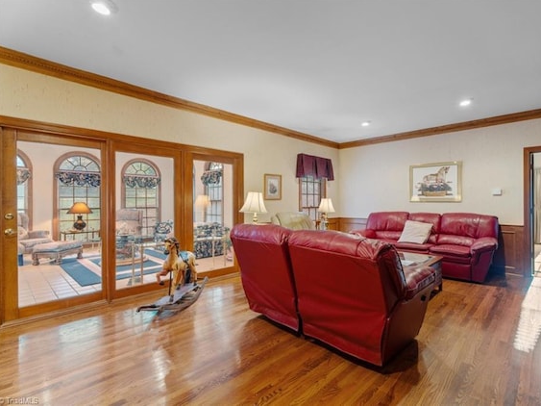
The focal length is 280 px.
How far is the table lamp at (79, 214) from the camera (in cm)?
325.0
